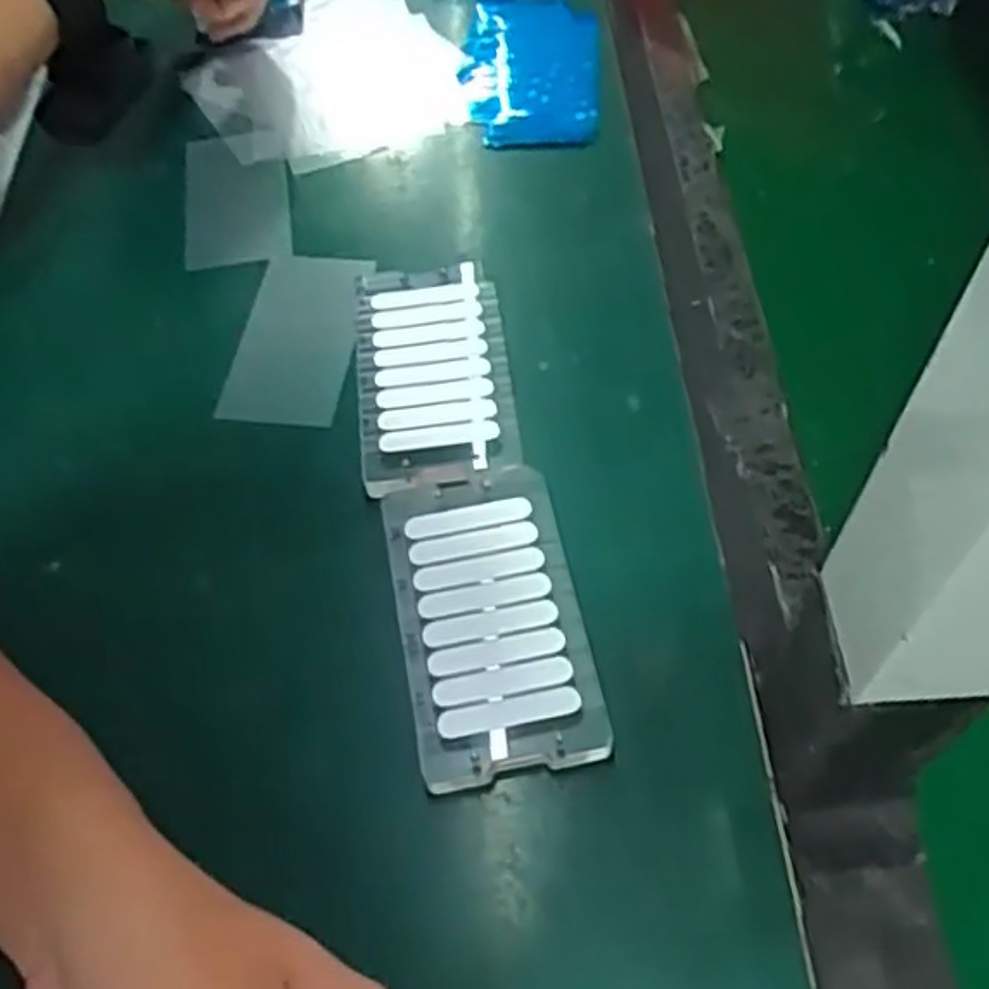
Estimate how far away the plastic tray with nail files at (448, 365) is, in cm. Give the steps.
Edges: (441, 268), (441, 482)
True size ≈ 9.6 cm
Size in pixels = 482 − 268 = 214 px
Focal length ≈ 990 px
Depth = focal length × true size / size in pixels = 990 × 9.6 / 214 = 44.4 cm
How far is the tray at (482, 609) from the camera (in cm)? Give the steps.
Edges: (456, 478), (519, 770)
True size ≈ 11.3 cm
Size in pixels = √((519 − 456)² + (770 − 478)²) = 299 px
Depth = focal length × true size / size in pixels = 990 × 11.3 / 299 = 37.4 cm
